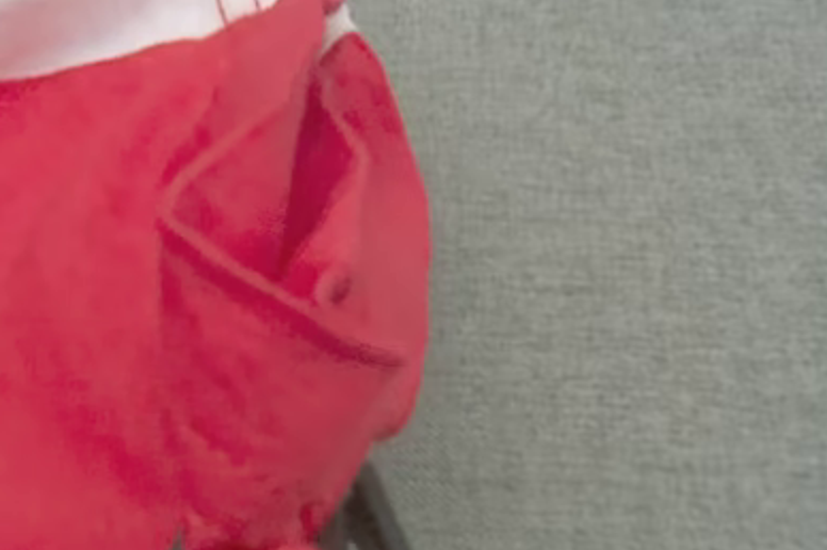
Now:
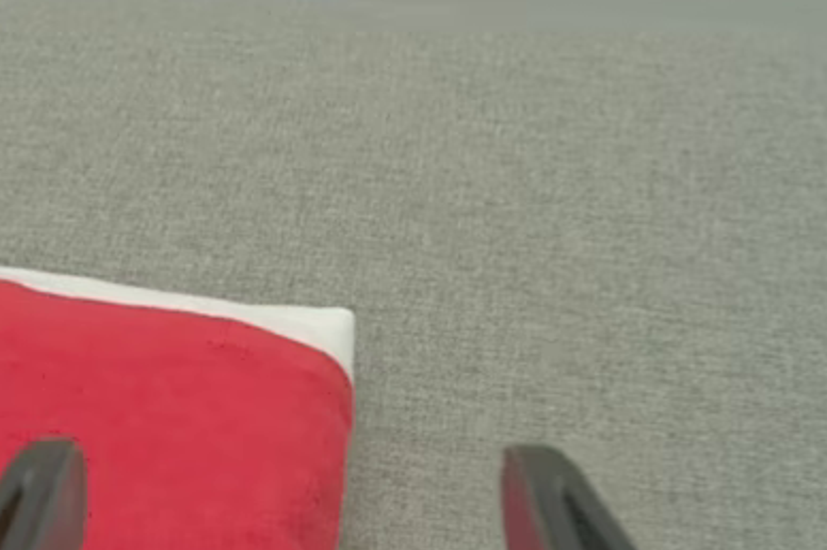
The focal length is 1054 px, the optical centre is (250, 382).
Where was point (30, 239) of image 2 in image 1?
out of view
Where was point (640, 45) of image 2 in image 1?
out of view
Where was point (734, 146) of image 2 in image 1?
out of view
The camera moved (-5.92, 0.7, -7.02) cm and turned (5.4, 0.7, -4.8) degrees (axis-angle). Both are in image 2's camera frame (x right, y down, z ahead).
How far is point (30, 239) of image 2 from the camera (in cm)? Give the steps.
Same point in image 1: out of view, so can't triangulate
Depth by eye ~ 26.7 cm
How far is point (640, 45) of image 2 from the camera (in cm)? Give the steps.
Same point in image 1: out of view, so can't triangulate
Depth by eye ~ 33.0 cm
